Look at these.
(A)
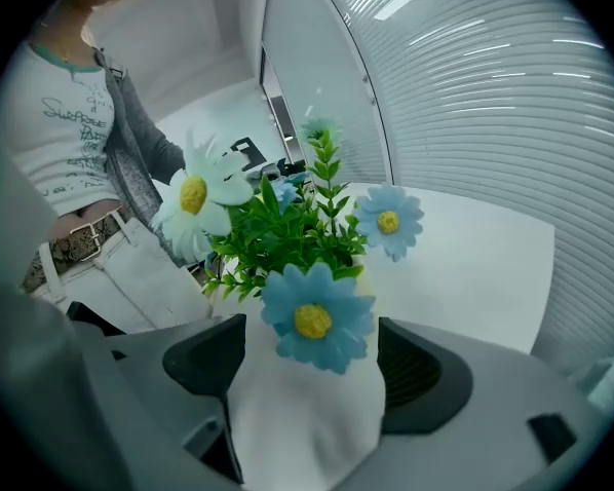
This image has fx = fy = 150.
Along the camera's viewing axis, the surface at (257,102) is 1.766 meters out.
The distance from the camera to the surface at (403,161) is 0.506 meters.
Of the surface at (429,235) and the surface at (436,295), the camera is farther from the surface at (429,235).
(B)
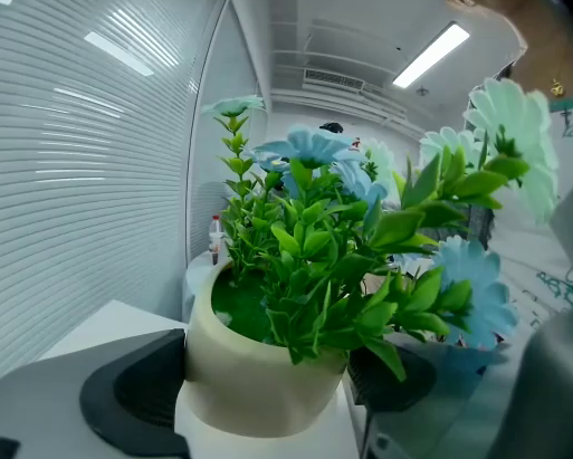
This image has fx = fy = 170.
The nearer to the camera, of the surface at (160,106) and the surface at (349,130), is the surface at (160,106).
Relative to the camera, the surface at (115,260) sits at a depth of 0.381 meters.
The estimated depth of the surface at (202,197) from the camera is 0.947 meters.
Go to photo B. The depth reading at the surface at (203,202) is 0.970 meters.
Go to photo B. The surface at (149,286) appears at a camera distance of 0.546 meters.
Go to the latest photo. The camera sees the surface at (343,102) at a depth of 2.458 meters.
